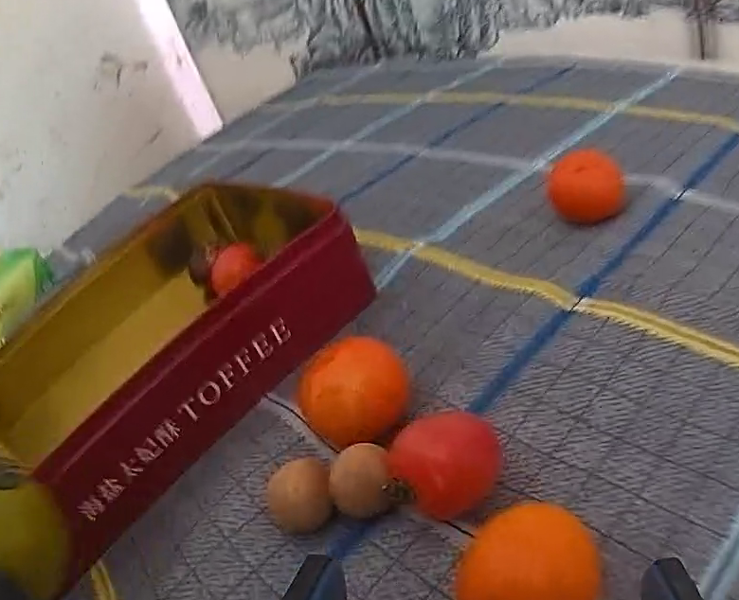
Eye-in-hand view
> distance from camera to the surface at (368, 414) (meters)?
The depth is 0.196 m.
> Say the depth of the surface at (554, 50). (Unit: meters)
Close to 0.695 m.
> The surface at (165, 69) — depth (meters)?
Approximately 1.207 m.
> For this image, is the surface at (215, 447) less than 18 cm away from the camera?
No.
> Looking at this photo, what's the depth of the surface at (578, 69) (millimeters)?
It's 506 mm away.
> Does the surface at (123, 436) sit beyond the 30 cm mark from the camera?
No.
